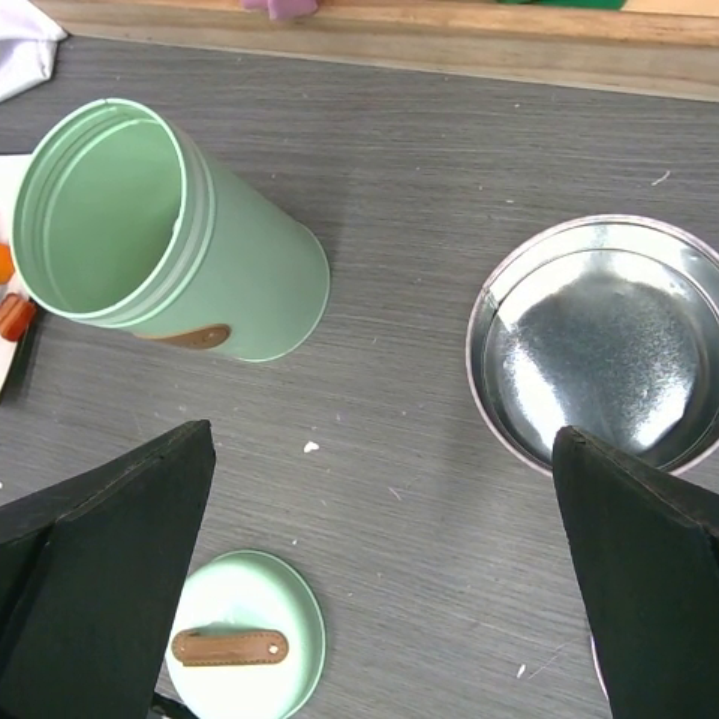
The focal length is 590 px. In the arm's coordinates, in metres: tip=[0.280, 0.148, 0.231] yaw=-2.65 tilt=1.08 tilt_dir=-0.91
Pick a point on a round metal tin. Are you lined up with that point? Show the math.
Round metal tin: at (614, 328)
Going straight down, the gripper lands at: (494, 456)
Gap right in the picture ≈ 0.073 m
Gap up in the picture ≈ 0.071 m
Picture right, in the arm's axes = (cos(yaw), sin(yaw)) = (cos(-2.65), sin(-2.65)) = (-0.882, -0.472)
Picture up, in the arm's axes = (-sin(yaw), cos(yaw)) = (0.472, -0.882)
Move = gap right × picture right + gap up × picture up = 0.073 × (-0.882, -0.472) + 0.071 × (0.472, -0.882) = (-0.031, -0.097) m
Goal = tip + move = (0.280, 0.148) + (-0.031, -0.097) = (0.249, 0.051) m
Length of the move = √((-0.031)² + (-0.097)²) = 0.102 m
Lined up (within 0.02 m)? 0.102 ≥ 0.02, so no
